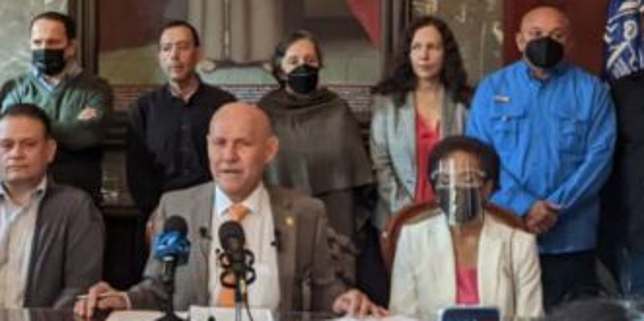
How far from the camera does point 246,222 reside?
3378 mm

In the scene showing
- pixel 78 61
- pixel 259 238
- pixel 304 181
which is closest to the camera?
pixel 259 238

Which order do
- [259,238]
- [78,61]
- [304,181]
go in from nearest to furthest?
[259,238]
[304,181]
[78,61]

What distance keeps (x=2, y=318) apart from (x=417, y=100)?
1.96 meters

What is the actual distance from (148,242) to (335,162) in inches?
29.1

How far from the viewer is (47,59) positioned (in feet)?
14.4

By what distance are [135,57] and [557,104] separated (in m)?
1.88

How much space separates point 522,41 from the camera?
4.47m

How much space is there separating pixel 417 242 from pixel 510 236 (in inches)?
9.9

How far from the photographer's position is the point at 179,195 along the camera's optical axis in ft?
11.2

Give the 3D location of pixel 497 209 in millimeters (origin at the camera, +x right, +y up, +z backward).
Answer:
(491, -135, -3499)

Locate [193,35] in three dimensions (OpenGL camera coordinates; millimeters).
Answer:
(-476, 462, -4471)

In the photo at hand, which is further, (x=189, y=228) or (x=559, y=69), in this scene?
(x=559, y=69)

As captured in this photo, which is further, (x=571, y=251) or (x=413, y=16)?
(x=413, y=16)

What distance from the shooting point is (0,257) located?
343 cm

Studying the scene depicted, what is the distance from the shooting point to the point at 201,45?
17.4 feet

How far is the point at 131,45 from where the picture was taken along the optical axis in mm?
5246

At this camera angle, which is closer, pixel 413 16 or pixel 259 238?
pixel 259 238

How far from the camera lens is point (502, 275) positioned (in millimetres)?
3340

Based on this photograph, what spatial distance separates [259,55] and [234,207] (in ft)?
6.57

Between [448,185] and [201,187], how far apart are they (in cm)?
69

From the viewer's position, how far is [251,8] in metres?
5.30

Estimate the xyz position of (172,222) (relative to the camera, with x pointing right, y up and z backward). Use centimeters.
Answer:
(-35, -14, -280)
